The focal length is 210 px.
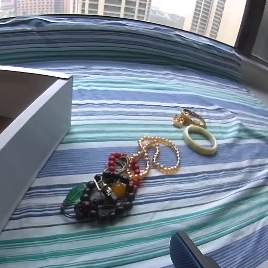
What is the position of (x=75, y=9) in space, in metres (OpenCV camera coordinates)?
(-0.192, -0.497, 0.715)

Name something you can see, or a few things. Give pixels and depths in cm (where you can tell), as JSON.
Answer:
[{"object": "amber bead string", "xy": [159, 155]}, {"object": "open white box", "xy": [28, 138], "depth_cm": 22.0}, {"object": "pale green bangle", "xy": [199, 139]}]

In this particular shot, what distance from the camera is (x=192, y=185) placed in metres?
0.33

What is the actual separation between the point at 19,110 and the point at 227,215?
0.39 meters

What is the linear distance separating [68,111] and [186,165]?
220 millimetres

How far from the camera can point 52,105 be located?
265mm

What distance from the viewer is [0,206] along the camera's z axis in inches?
7.24

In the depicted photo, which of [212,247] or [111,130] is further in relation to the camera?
[111,130]

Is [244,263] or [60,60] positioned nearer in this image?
[244,263]

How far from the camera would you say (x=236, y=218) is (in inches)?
11.79

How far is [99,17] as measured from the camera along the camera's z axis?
2.362ft

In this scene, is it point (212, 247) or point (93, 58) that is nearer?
point (212, 247)

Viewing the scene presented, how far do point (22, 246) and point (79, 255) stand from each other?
0.07m

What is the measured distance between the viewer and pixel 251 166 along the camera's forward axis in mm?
420

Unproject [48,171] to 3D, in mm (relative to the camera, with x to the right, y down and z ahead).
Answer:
(-120, 52, 281)

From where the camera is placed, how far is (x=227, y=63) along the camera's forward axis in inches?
34.30

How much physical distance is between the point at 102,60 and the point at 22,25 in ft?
0.95

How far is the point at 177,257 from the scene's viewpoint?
0.326 ft
